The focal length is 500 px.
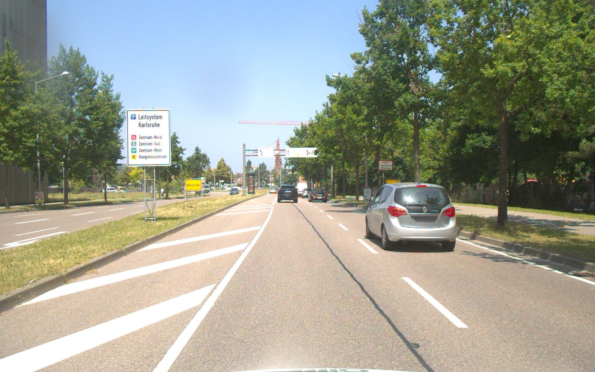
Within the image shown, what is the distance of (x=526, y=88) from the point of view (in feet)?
57.1

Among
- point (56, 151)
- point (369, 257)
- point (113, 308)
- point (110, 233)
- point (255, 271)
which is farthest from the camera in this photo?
point (56, 151)

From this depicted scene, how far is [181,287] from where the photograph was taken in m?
7.41

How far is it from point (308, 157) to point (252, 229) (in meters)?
57.3

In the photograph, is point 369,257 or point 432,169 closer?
point 369,257

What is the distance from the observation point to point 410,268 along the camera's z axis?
9.24 m

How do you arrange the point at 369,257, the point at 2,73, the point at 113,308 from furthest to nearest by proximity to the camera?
the point at 2,73, the point at 369,257, the point at 113,308

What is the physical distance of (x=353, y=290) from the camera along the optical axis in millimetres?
7176

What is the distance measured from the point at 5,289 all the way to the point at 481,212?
20.9m

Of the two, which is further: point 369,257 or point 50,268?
point 369,257

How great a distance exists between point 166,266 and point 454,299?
17.0ft

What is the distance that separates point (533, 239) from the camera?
12313mm

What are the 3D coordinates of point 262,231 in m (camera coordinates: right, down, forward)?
(-1.31, 1.50, 16.35)

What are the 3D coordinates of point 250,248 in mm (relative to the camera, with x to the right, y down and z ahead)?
(-1229, 1470, 11785)

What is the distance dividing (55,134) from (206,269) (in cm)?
3617

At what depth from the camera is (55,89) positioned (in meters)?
42.4

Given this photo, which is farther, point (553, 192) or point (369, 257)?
point (553, 192)

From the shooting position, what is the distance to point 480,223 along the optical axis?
652 inches

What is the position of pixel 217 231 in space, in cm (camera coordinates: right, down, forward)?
(-275, 148, 1621)

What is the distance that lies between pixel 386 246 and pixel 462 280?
161 inches

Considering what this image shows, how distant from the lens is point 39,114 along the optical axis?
34.8 m

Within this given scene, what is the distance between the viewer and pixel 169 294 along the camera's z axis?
22.6 ft

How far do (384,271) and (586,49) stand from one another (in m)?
8.09
